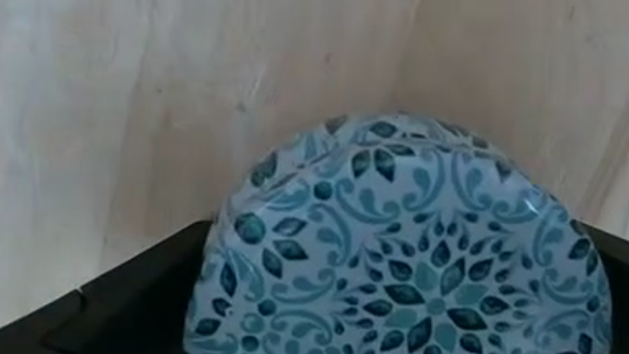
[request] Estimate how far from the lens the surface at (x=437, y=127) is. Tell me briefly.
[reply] Maybe 8.0 cm.
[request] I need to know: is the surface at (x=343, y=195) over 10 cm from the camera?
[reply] no
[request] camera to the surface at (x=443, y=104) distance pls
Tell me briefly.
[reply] Close to 10.3 cm.
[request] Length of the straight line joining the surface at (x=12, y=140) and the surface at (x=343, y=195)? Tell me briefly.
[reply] Close to 7.0 cm.
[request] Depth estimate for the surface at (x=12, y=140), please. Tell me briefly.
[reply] Depth: 10.2 cm.
